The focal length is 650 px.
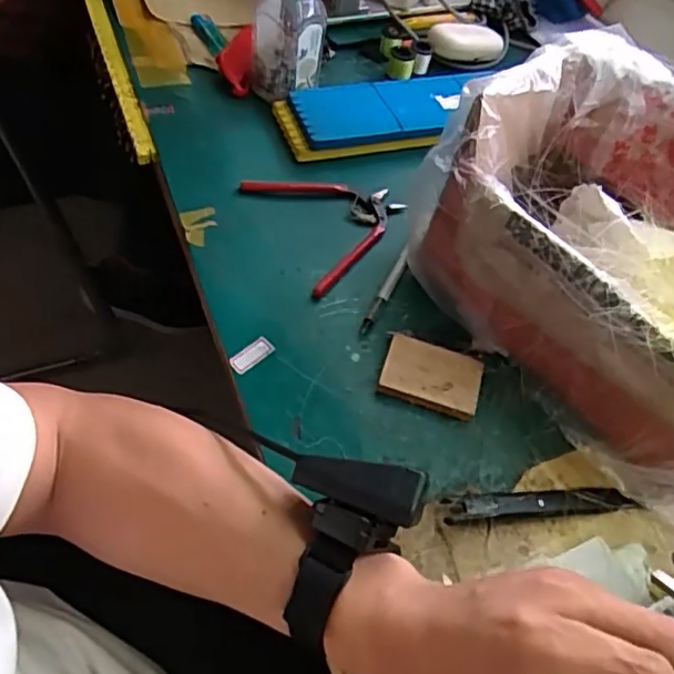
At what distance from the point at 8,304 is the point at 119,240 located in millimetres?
258

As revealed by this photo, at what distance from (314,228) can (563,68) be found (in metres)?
0.236

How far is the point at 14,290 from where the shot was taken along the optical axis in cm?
106.8

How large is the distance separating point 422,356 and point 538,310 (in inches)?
3.66

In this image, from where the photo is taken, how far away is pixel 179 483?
37.4cm

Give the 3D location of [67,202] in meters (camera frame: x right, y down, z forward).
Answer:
(-0.383, -0.192, 0.916)

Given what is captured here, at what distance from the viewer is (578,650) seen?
263mm

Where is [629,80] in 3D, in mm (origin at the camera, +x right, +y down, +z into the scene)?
(223, -196, 476)

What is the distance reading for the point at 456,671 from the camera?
0.952 ft

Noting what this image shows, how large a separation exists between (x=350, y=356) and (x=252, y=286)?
10.0 cm

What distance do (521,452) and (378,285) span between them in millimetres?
169

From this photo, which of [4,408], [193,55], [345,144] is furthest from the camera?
[193,55]

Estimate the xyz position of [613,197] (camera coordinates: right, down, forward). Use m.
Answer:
(0.207, -0.104, 0.473)

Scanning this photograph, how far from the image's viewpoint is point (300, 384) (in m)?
0.472

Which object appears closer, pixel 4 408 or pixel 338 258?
pixel 4 408

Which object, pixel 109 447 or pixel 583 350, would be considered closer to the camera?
pixel 109 447

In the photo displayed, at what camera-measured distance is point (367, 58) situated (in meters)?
0.725

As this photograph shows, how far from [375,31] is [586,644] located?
0.660 m

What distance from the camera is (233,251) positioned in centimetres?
53.6

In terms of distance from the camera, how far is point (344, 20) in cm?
71.1

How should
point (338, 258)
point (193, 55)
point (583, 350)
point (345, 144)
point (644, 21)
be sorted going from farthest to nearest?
point (644, 21) → point (193, 55) → point (345, 144) → point (338, 258) → point (583, 350)

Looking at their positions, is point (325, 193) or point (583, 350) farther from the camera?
point (325, 193)

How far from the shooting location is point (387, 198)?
58.2cm
